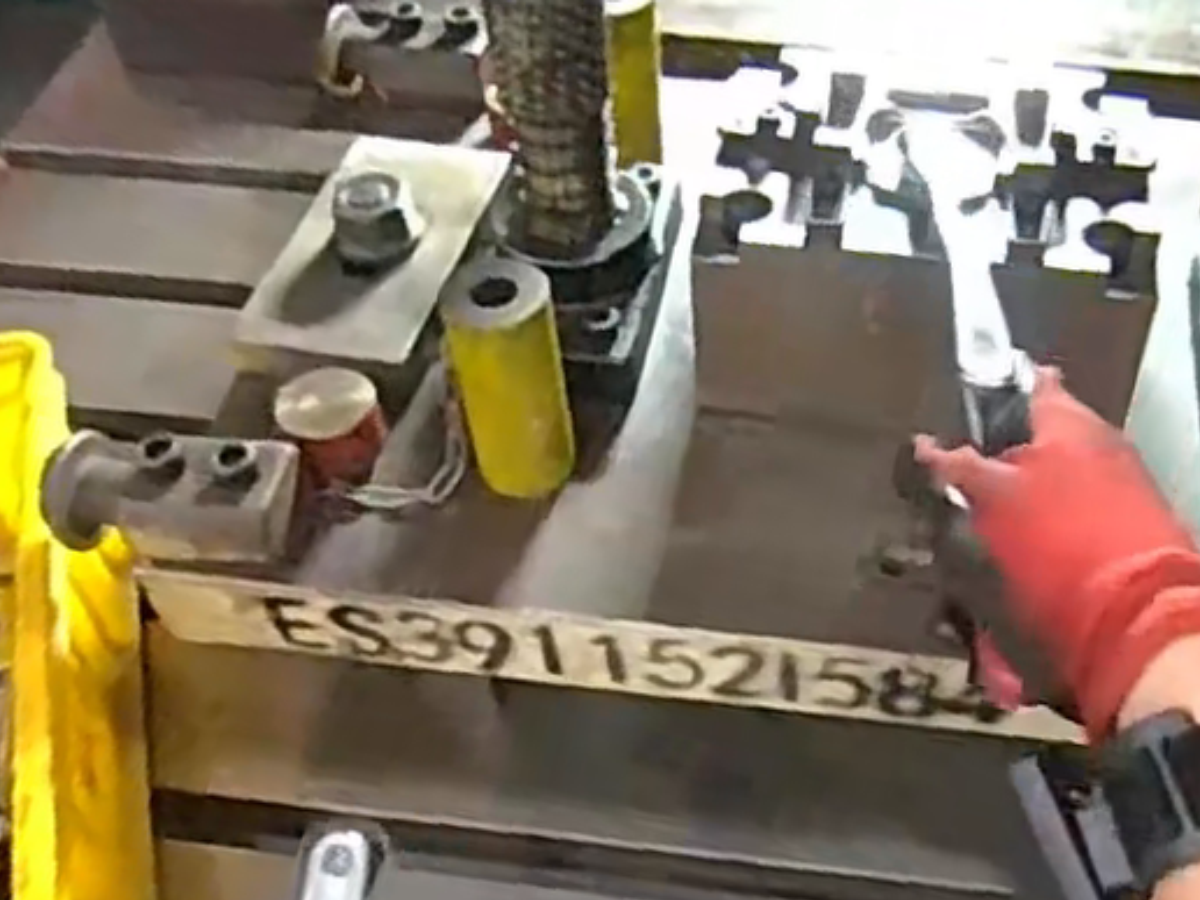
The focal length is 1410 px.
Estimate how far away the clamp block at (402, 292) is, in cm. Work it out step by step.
Edge pixels: (245, 366), (507, 156)
Physical size ≈ 15.4 cm
Apparent size = √((507 - 245)² + (366 - 156)²) = 336 px
Distance from the camera = focal length × physical size / apparent size = 1410 × 15.4 / 336 = 64.6 cm
